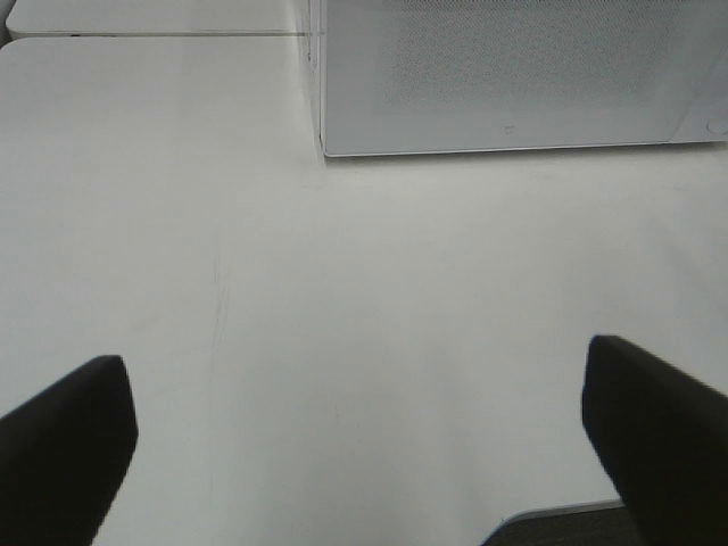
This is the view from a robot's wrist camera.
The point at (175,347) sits 0.394 metres from the camera.
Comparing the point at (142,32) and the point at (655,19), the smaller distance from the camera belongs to the point at (655,19).
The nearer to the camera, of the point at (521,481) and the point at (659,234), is the point at (521,481).
